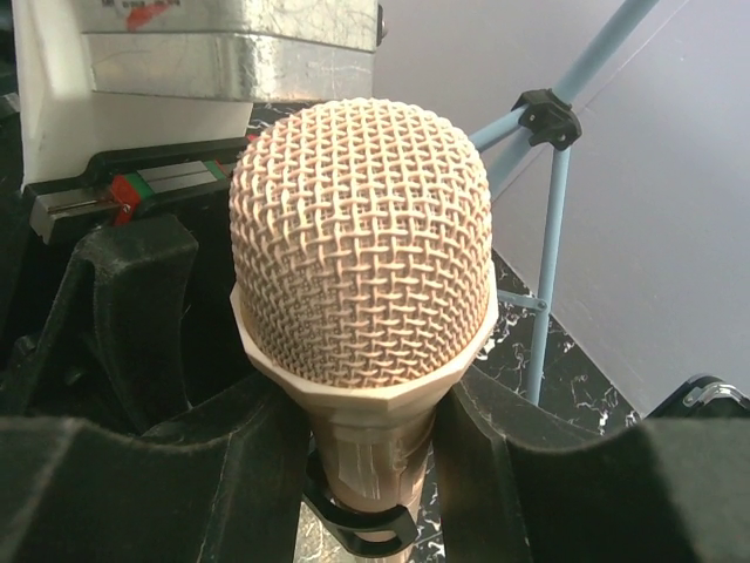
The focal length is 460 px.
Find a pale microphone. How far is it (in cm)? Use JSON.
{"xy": [366, 304], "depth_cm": 7.2}
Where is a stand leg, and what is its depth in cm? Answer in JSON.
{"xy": [560, 161], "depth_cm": 39.1}
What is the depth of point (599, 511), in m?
0.039
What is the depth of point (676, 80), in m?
0.542
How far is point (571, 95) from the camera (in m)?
0.372
